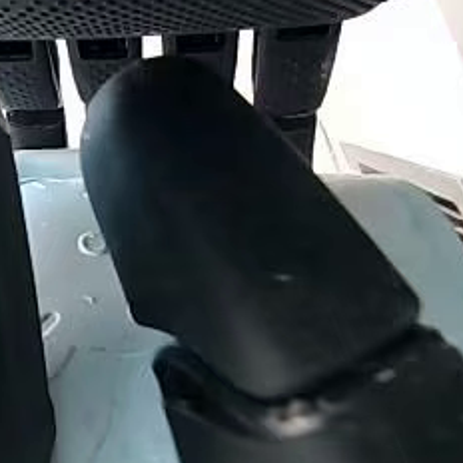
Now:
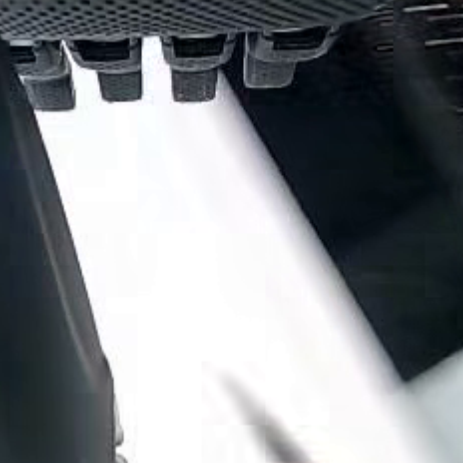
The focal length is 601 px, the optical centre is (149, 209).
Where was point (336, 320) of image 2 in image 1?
out of view
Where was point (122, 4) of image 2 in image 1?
on the gripper
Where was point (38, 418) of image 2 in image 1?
on the gripper
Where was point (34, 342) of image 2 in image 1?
on the gripper
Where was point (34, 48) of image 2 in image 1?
on the gripper
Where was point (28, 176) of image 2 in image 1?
on the gripper
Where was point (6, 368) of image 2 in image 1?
on the gripper
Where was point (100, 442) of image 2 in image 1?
on the gripper
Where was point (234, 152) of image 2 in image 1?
out of view
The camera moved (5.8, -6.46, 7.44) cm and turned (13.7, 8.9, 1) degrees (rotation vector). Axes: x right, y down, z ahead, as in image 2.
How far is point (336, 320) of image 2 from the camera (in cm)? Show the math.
Same point in image 1: out of view, so can't triangulate
Depth by eye ≈ 27.4 cm
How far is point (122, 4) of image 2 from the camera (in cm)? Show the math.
Same point in image 1: it moves with the camera, so can't triangulate
Depth by eye ≈ 7.8 cm
